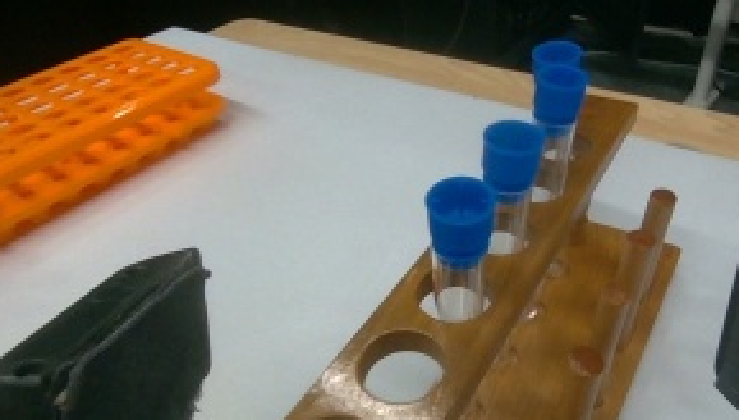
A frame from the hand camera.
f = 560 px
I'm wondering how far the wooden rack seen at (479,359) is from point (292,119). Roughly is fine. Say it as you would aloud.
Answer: Three hundred thirty-five millimetres
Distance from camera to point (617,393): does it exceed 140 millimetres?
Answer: Yes
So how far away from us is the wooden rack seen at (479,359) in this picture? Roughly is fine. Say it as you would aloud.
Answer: One hundred forty-two millimetres
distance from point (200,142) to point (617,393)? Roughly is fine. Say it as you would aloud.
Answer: Three hundred forty-two millimetres
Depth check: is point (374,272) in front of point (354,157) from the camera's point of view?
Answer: Yes
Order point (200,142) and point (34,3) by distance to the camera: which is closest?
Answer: Point (200,142)
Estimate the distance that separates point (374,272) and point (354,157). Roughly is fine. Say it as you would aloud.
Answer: One hundred eighteen millimetres
